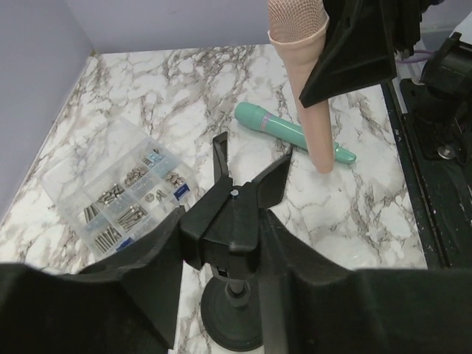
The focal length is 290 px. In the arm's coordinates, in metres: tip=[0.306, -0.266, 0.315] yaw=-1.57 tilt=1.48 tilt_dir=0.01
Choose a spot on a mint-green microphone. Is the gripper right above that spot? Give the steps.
Mint-green microphone: at (249, 114)
Where the gripper would land: (225, 216)
Error right in the picture ~ -0.002 m
Error up in the picture ~ 0.337 m
Picture right, in the arm's axes = (cos(yaw), sin(yaw)) = (cos(-1.57), sin(-1.57)) = (0.001, -1.000)
Picture up, in the arm's axes = (-sin(yaw), cos(yaw)) = (1.000, 0.001)
Move = error right * picture right + error up * picture up = -0.002 * (0.001, -1.000) + 0.337 * (1.000, 0.001) = (0.337, 0.002) m
New position = tip + move = (0.306, -0.266) + (0.337, 0.002) = (0.643, -0.264) m
Length of the move = sqrt(0.337**2 + 0.002**2) = 0.337 m
Lined up (within 0.02 m)? 0.337 >= 0.02, so no
